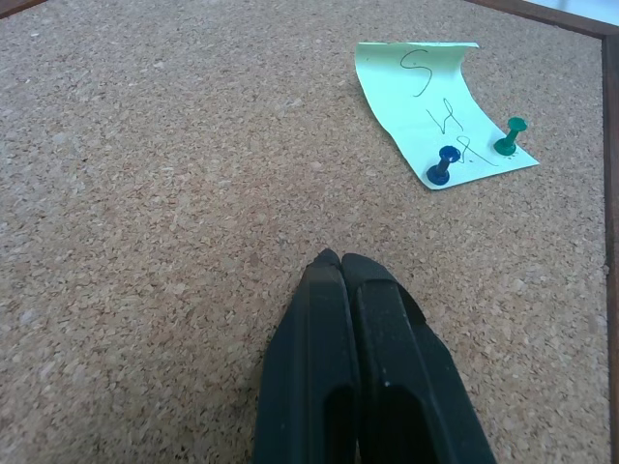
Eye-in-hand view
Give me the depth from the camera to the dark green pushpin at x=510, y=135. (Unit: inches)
Roughly 5.5 inches
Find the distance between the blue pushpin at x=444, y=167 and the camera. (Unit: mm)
Roughly 127 millimetres
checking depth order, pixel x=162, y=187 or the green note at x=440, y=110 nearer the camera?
Pixel x=162, y=187
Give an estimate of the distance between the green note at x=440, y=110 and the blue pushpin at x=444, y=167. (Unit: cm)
Roughly 4.3 centimetres
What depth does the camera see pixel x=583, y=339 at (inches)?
Roughly 4.0 inches
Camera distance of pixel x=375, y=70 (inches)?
Roughly 6.3 inches
